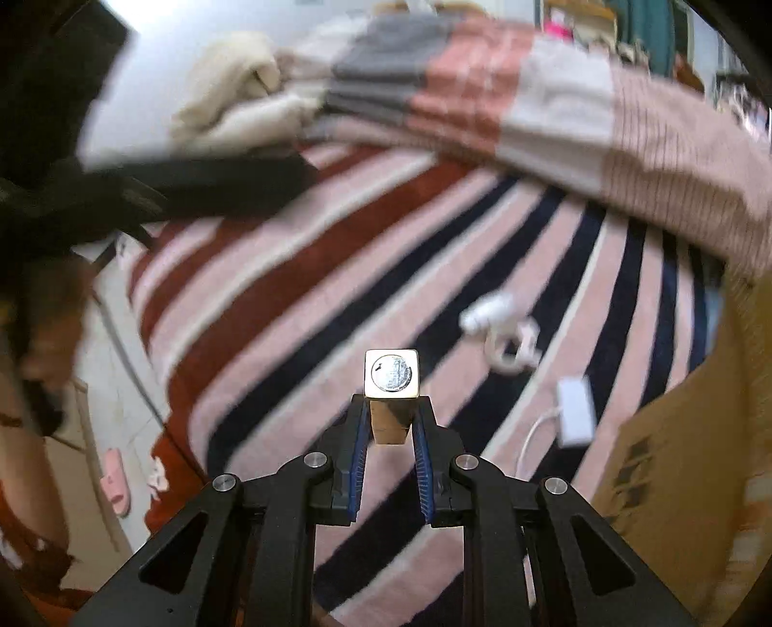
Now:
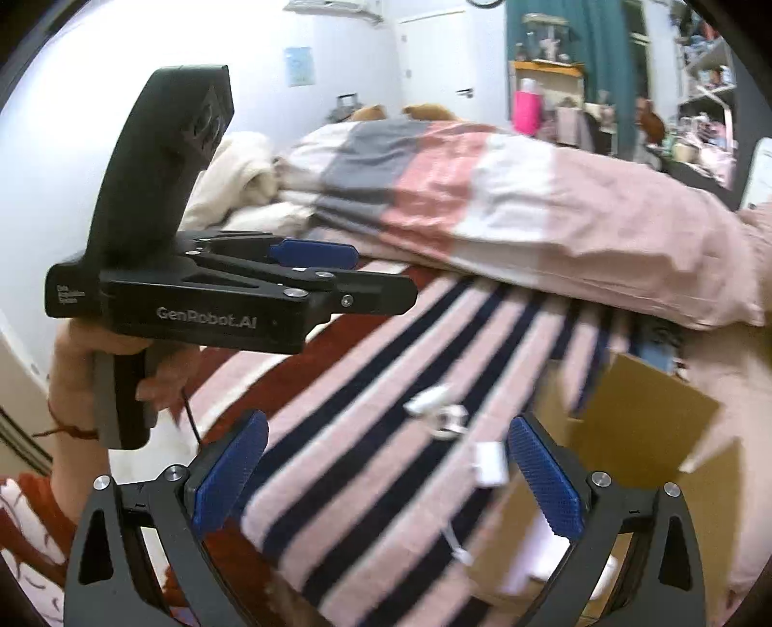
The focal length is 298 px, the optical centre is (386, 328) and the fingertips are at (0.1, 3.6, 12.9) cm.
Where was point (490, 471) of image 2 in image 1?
[576, 423]
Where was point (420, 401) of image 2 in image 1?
[478, 312]
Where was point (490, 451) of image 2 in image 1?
[575, 389]
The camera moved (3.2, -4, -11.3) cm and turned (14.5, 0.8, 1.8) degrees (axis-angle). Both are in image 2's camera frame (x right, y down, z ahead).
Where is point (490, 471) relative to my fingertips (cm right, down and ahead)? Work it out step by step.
In image 1: (576, 423)
Lens distortion: too large to triangulate
Depth by eye ≈ 27.2 cm
Right of the camera ≈ 10.9 cm
Down from the camera ≈ 15.0 cm
From the fingertips = (right, down, depth) - fingertips = (10.9, 15.0, 27.2) - (0.1, 3.6, 12.9) = (10.8, 11.4, 14.3) cm
If I closed now, would that point be between the fingertips? no
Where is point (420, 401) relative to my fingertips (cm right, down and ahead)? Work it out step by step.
In image 1: (478, 312)
Lens distortion: small
With the camera's turn undone = (478, 312) rotated by (-14.5, -0.8, -1.8) degrees = (476, 385)
Shift in x = 476 - 420 = 56 px
Pixels from centre = 476 - 386 = 90 px
Depth = (focal length × move right - pixels from centre × move ahead) / shift = (298 × 3.2 - 90 × (-11.3)) / 56 = (953.6 - (-1017)) / 56 = 1970.6 / 56 = 35.2 cm
Right of the camera ≈ 4.1 cm
Down from the camera ≈ 8.8 cm
From the fingertips = (right, down, depth) - fingertips = (4.1, 8.8, 35.2) - (0.1, 3.6, 12.9) = (4.0, 5.2, 22.3) cm
If I closed now, would that point be between the fingertips? no
